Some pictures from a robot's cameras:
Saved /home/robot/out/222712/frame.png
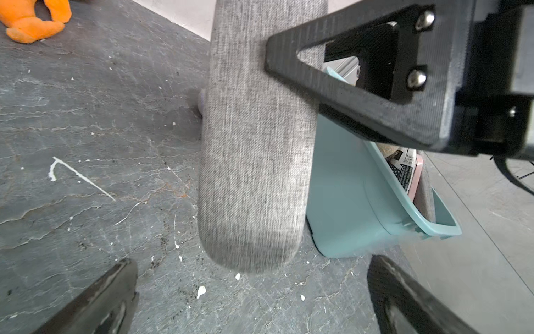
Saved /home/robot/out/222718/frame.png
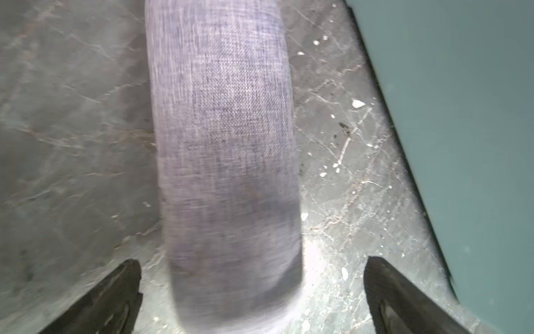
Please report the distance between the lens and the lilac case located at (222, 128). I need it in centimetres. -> 9 cm from the camera.
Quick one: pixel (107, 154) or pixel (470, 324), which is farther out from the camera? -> Pixel (470, 324), I'd say.
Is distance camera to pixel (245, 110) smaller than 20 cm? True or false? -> true
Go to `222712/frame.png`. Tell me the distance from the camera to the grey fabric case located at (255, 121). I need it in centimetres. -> Close to 12 cm.
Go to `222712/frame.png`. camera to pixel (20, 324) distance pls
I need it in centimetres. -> About 17 cm.
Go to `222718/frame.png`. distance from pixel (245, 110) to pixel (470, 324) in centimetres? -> It's about 23 cm.
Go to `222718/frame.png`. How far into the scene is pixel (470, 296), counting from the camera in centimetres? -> Approximately 18 cm.
